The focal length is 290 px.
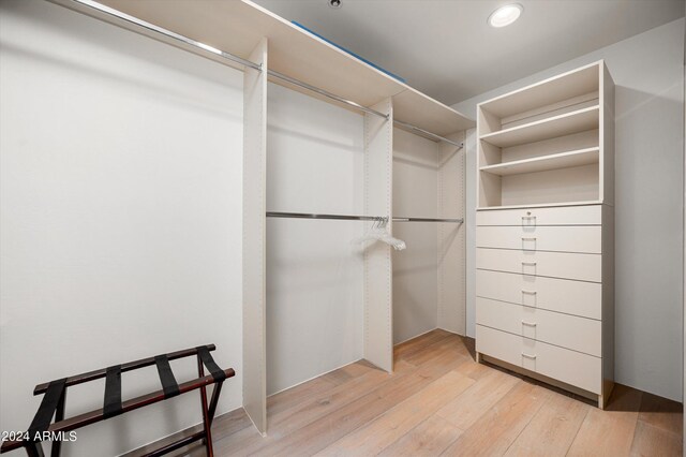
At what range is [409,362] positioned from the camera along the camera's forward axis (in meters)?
2.25

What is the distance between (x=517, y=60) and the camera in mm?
2178

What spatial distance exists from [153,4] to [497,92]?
8.54ft

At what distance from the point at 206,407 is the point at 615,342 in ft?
8.33

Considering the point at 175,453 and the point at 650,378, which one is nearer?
the point at 175,453

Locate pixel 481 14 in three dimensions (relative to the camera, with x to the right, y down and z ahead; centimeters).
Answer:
(82, -126, 170)

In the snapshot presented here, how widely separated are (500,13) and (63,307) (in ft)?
8.77

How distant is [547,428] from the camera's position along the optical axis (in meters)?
1.51

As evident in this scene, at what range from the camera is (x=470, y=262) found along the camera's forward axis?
2766 mm

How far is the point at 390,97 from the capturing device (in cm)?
205

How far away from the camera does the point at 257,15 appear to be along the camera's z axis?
1.30 meters

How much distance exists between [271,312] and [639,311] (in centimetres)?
237

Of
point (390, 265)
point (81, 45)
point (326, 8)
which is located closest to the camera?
point (81, 45)

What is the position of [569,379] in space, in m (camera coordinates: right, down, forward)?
(1.38, 0.91, 1.74)

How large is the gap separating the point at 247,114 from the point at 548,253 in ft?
6.69

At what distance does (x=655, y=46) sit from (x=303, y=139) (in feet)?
7.69

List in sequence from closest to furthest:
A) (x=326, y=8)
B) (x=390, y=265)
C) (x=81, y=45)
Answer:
(x=81, y=45)
(x=326, y=8)
(x=390, y=265)

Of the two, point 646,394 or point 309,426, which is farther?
point 646,394

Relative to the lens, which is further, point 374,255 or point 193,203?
point 374,255

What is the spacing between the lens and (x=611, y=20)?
1.76m

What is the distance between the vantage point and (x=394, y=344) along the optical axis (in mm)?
2564

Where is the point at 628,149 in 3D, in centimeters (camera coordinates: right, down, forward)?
(190, -52, 191)

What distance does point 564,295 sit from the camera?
5.80 ft
